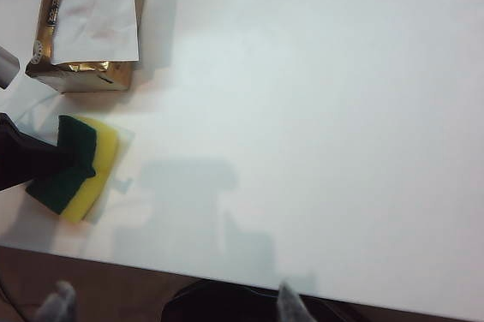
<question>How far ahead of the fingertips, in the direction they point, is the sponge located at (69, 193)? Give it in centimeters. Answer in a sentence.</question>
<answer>Along the gripper's pointing direction, the sponge located at (69, 193) lies ahead of the fingertips by 25 cm.</answer>
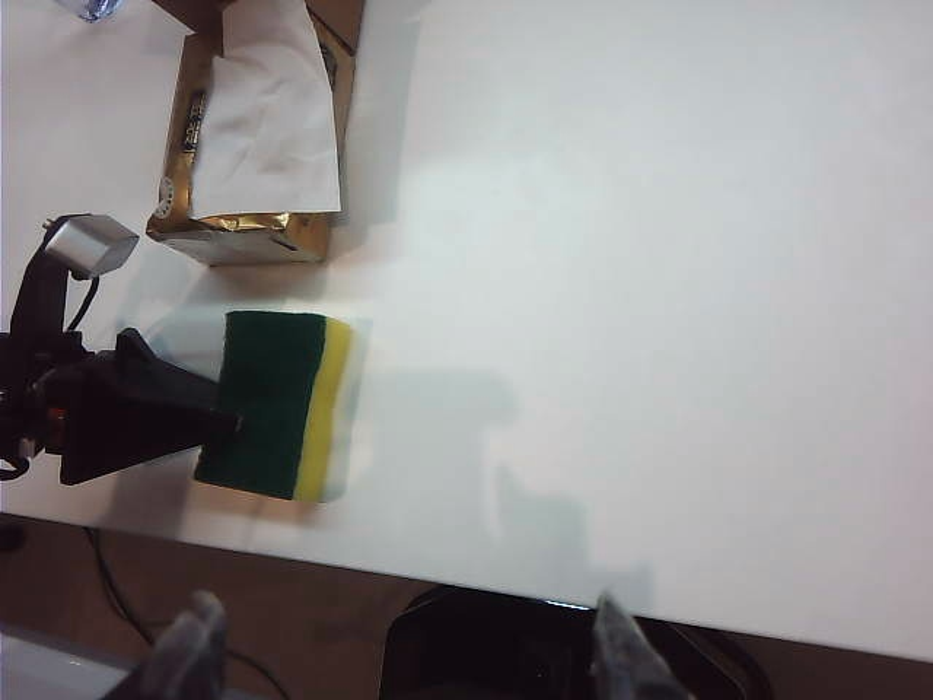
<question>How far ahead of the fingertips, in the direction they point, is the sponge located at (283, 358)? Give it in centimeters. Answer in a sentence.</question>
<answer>Along the gripper's pointing direction, the sponge located at (283, 358) lies ahead of the fingertips by 25 cm.</answer>
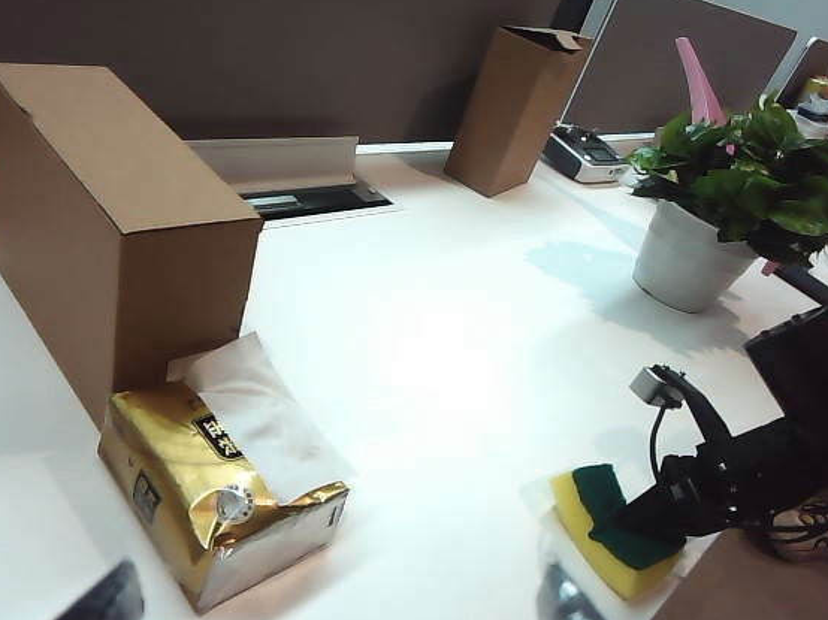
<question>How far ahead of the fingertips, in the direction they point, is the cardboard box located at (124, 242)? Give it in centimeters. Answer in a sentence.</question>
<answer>Along the gripper's pointing direction, the cardboard box located at (124, 242) lies ahead of the fingertips by 28 cm.</answer>
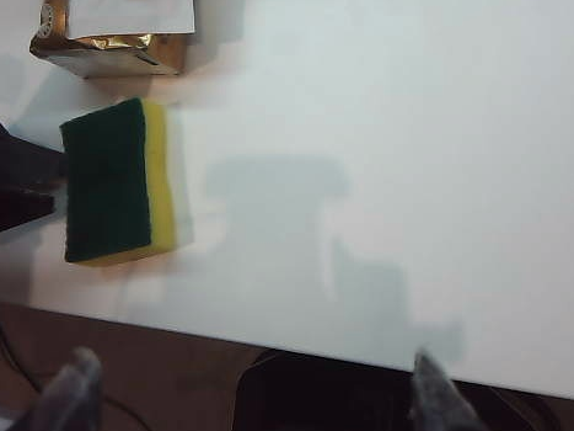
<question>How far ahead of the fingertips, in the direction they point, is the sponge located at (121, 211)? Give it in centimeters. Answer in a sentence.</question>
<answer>Along the gripper's pointing direction, the sponge located at (121, 211) lies ahead of the fingertips by 23 cm.</answer>
